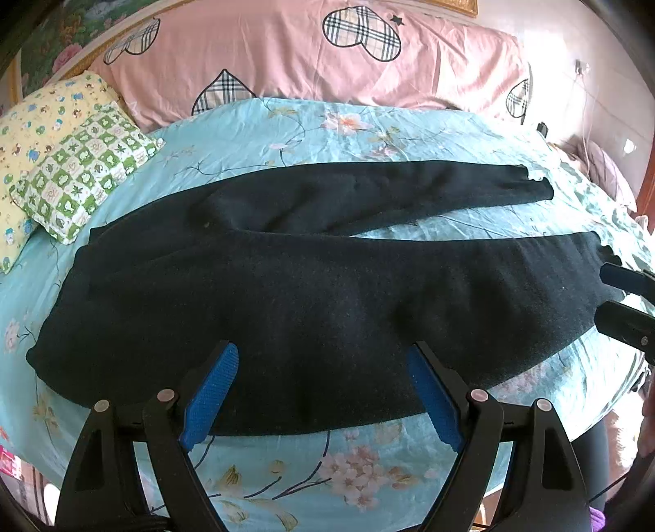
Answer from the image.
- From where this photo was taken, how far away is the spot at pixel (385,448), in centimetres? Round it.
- Approximately 12 cm
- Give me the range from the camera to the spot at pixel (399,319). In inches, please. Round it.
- Approximately 7 in
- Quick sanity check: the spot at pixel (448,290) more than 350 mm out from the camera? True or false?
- False
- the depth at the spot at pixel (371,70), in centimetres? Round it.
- Approximately 47 cm
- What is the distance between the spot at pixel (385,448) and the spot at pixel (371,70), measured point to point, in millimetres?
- Approximately 708 mm
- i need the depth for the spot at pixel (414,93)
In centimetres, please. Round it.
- Approximately 50 cm
